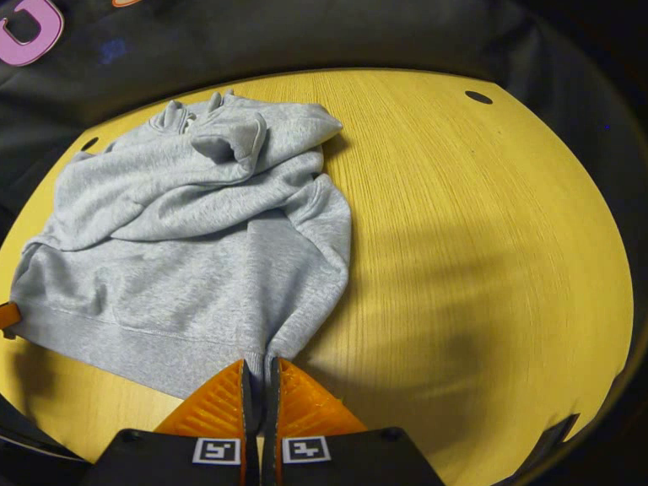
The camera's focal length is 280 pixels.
What's the as-the-crow-flies distance from the spot at (61, 272) to the spot at (103, 369)? [centimeters] Number only. 14.2
How far is the spot at (401, 106) located from the spot at (272, 149)? [centimeters] Number only. 25.8
How far back from the lens is the spot at (272, 149)? [centimeters] Number only. 23.7
Relative to the spot at (103, 369), how far back does the spot at (61, 272) sit? [centimeters] Number only. 4.4
